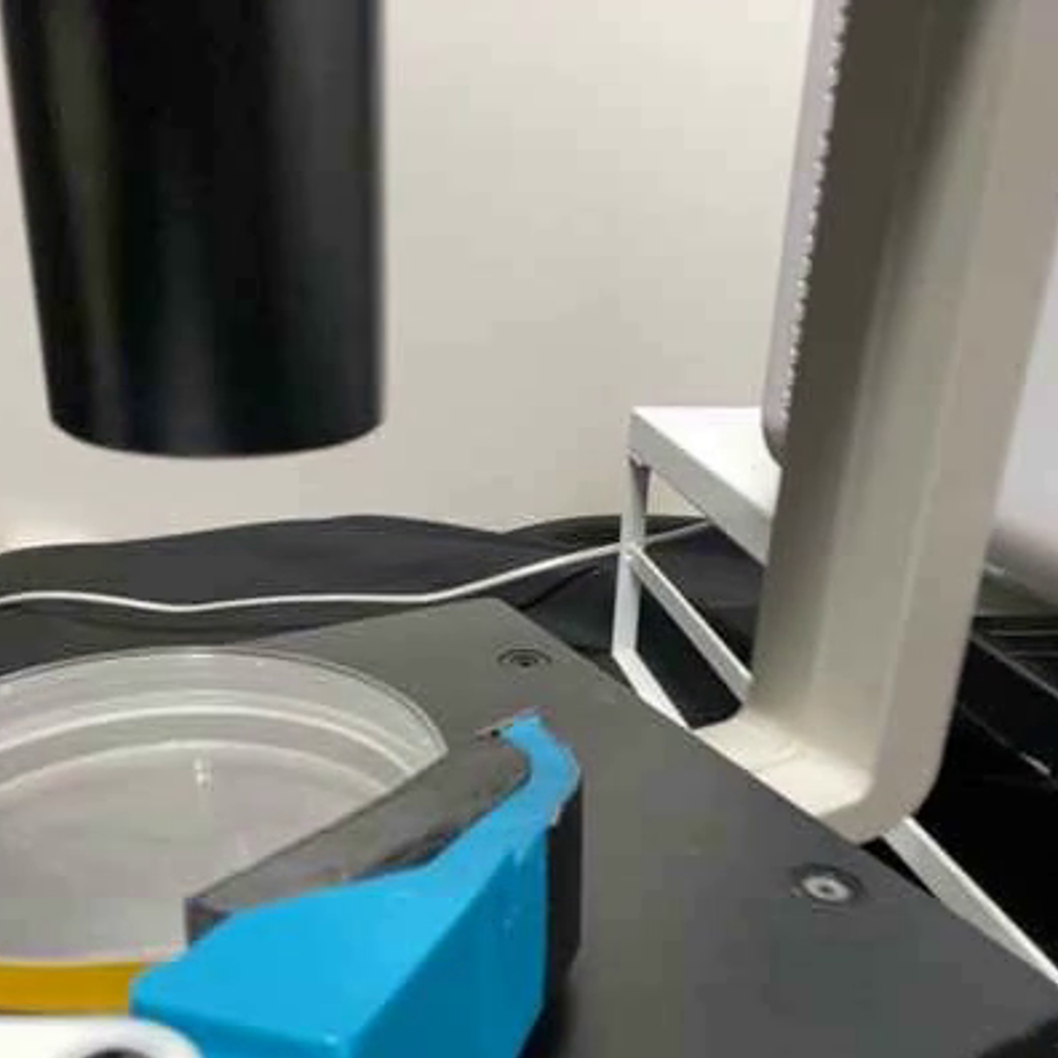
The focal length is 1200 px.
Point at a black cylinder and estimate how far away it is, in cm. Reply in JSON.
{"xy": [201, 166], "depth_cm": 13.6}
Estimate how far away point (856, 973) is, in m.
0.183
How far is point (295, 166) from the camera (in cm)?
14.0
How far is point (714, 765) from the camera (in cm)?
23.8
